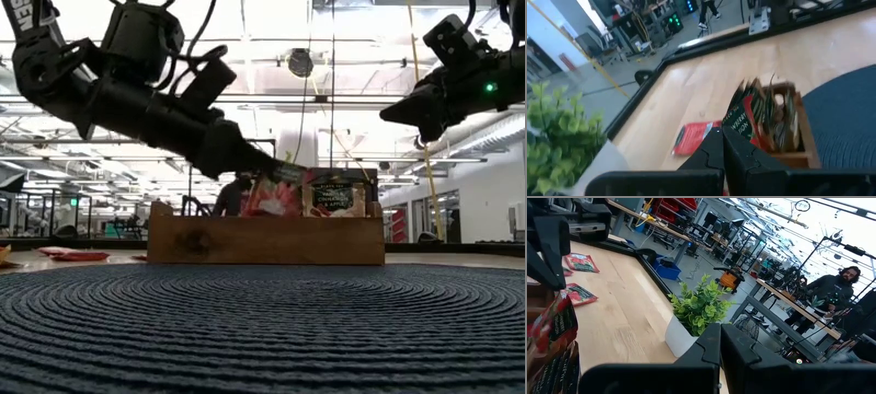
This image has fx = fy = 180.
camera to the point at 777,245 distance pls
In m, please. Answer in a sentence.
Answer: Relative to the camera, the point at 777,245 sits at a depth of 4.31 m.
Which of the person at pixel 832,293 and the point at 562,227 is at the front, depth-wise? Answer in a sentence.
Answer: Of the point at 562,227 and the person at pixel 832,293, the one nearer the lens is the point at 562,227.
Depth to the point at 655,211, please. In m, please. Answer in a sentence.
Answer: In camera coordinates, the point at 655,211 has a depth of 3.54 m.
Out of the point at 822,284 and the point at 732,314, which one is the farther away? Answer in a sentence.
Answer: When the point at 822,284 and the point at 732,314 are compared by camera distance, the farther is the point at 732,314.
How much distance separates the camera from the point at 771,246 (m)? Answer in a sentence.
Answer: The distance from the camera to the point at 771,246 is 4.42 m.
